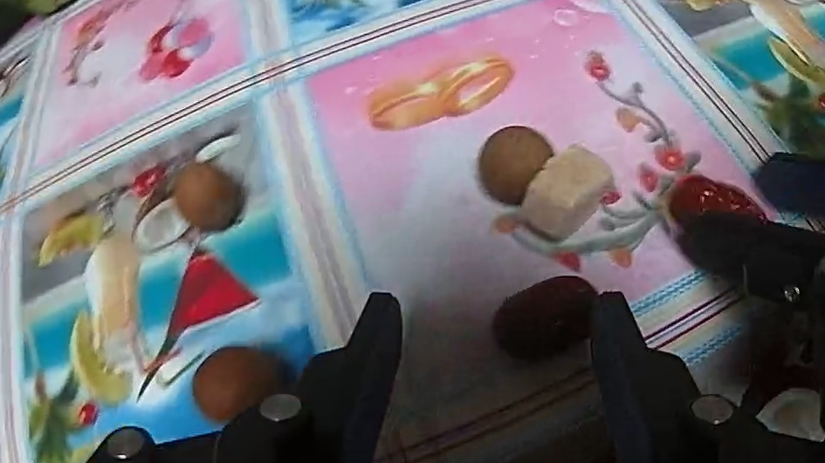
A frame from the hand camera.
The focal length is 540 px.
Measured along its longest side, the dark brown wrinkled dried fruit at [539, 321] is about 29 mm.
The range from the camera to the dark brown wrinkled dried fruit at [539, 321] is 137 mm.
